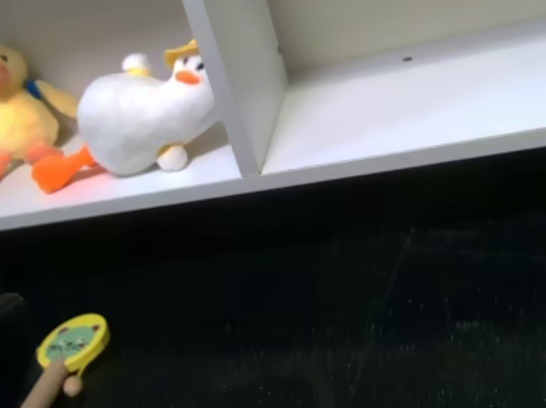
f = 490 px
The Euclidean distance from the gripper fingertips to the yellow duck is 42.7 cm.
